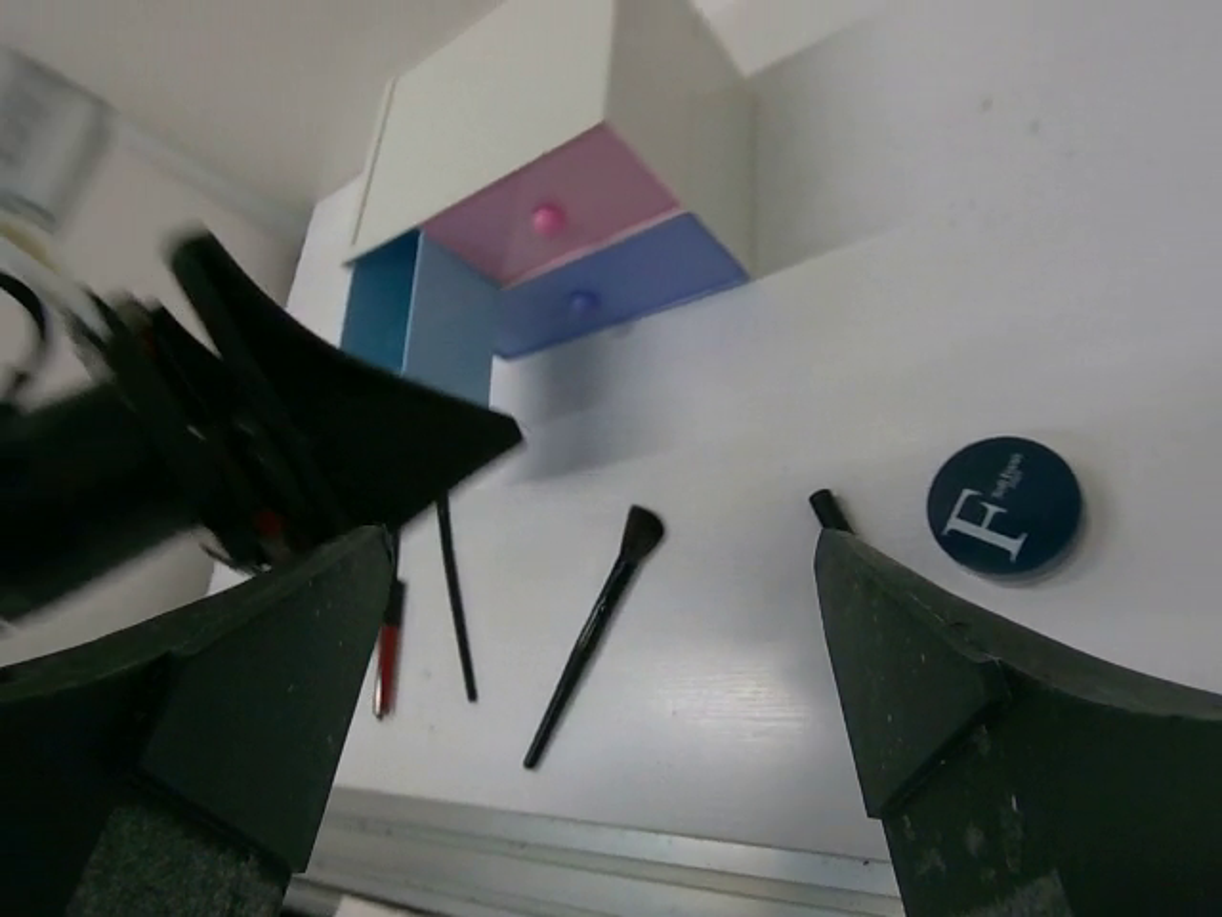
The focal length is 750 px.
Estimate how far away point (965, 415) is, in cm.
37.7
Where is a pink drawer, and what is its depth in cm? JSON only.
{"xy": [583, 195], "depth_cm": 42.7}
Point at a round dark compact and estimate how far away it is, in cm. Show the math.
Location: (1003, 507)
Edges: (1005, 438), (1005, 577)
Apparent size = 577 - 438 = 139 px
Real size ≈ 6.3 cm
Depth = focal length * real size / apparent size = 750 * 6.3 / 139 = 34.0 cm
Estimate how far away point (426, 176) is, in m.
0.474
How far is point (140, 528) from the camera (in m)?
0.215
